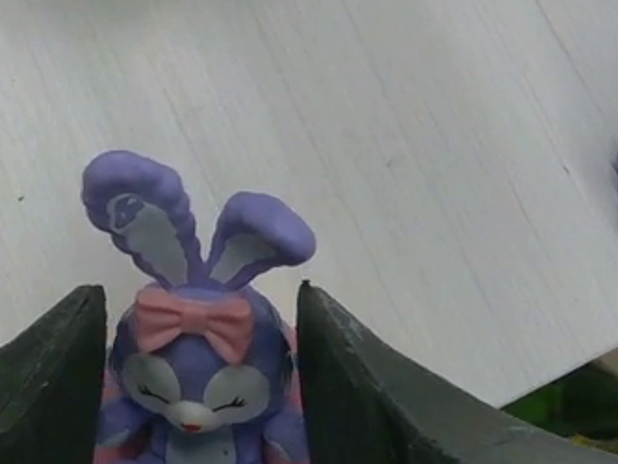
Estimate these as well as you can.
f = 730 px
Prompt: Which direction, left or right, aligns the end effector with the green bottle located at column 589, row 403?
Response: The green bottle located at column 589, row 403 is positioned to the gripper's right.

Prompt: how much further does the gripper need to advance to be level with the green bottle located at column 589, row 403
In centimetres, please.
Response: Along the tool axis, the green bottle located at column 589, row 403 sits beyond the tool tip by 8.3 cm.

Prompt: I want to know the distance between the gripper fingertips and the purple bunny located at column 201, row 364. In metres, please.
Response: Measured at the fingertips, my distance to the purple bunny located at column 201, row 364 is 0.025 m.

